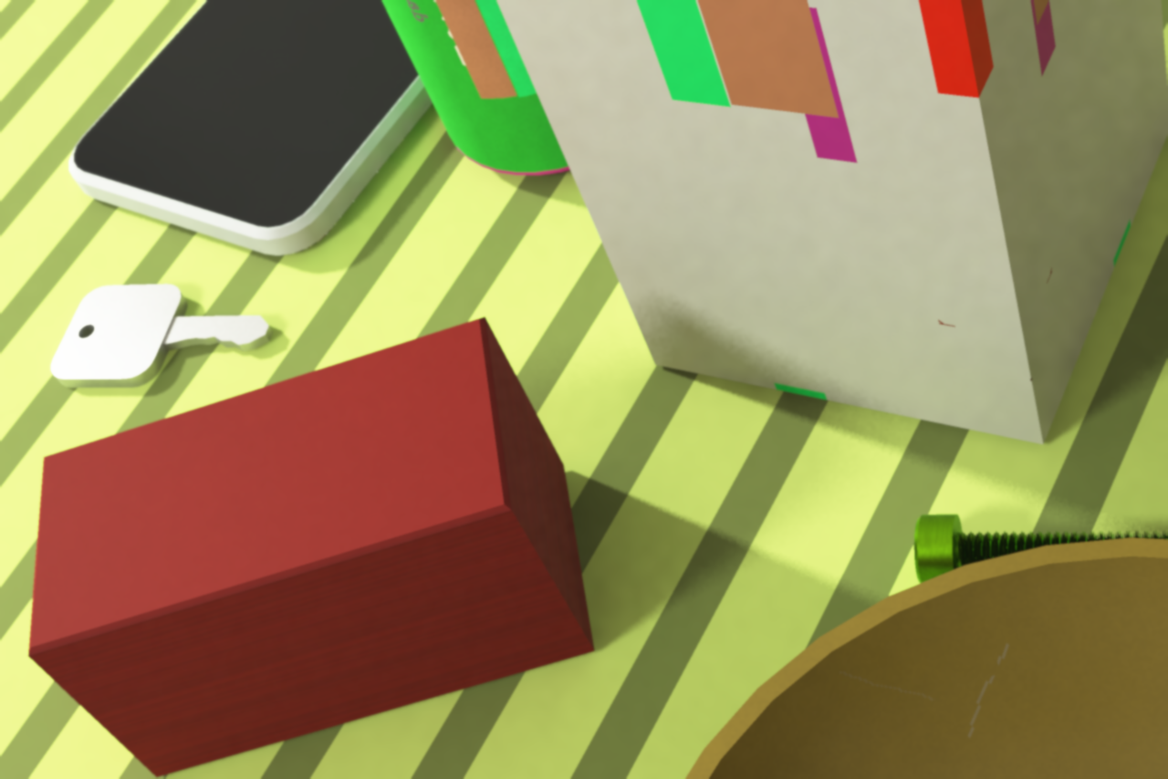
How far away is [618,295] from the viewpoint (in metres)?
0.349

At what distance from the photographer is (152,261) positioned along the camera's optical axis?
0.397m

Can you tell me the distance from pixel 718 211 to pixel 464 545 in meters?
0.066

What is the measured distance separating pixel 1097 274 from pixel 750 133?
0.250ft

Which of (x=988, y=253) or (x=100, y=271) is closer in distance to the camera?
(x=988, y=253)

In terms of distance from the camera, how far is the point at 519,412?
299mm

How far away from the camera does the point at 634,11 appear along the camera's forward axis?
0.257 metres

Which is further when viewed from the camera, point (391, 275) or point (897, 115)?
point (391, 275)

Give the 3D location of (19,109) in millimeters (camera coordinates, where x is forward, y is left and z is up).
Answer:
(447, 138, 69)

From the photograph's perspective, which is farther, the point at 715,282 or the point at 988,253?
the point at 715,282

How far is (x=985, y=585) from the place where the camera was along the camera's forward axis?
0.254m

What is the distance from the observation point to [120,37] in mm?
453

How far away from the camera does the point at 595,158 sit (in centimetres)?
29.0

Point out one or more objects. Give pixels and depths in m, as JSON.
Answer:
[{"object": "key", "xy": [141, 336], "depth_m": 0.378}]

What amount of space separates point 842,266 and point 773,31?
0.161 feet

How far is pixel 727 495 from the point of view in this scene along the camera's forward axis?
31.2 cm

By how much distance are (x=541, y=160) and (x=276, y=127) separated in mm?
68

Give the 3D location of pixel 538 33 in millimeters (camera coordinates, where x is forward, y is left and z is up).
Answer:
(271, 7, 53)
